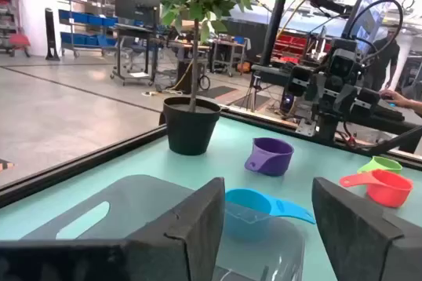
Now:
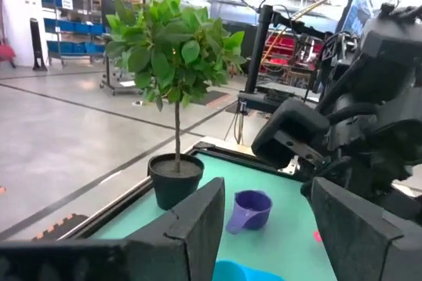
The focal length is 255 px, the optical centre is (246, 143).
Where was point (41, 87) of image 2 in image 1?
[54, 75]
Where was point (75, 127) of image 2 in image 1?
[85, 112]
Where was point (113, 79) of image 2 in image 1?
[123, 71]
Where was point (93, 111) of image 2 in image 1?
[103, 99]
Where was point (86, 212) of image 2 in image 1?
hidden
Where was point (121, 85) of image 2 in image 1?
[131, 75]
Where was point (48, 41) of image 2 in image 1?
[61, 33]
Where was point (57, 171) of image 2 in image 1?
[66, 151]
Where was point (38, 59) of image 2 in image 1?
[52, 49]
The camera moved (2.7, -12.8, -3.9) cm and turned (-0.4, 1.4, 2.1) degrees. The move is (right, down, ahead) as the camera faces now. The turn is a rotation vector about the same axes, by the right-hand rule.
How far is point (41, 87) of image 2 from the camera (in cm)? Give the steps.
Same point in image 1: (54, 75)
Lens distortion: small
Corrected for the turn = (54, 75) rotated by (0.4, -1.4, -2.1) degrees = (41, 79)
Disparity in y = 79 − 87 = -8 px, too small to triangulate
Estimated depth ≈ 420.3 cm
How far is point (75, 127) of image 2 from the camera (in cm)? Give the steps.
Same point in image 1: (85, 112)
Lens distortion: small
Corrected for the turn = (85, 112) rotated by (0.4, -1.4, -2.1) degrees = (75, 116)
Disparity in y = 116 − 127 = -11 px
Pixels from centre = 116 − 143 = -27 px
Depth = (focal length × move down − pixels from centre × move ahead) ÷ disparity = (255 × (-12.8) − (-27) × (-3.9)) ÷ (-11) = (-3264 − 105.3) ÷ (-11) = -3369.3 ÷ (-11) = 306.3 cm
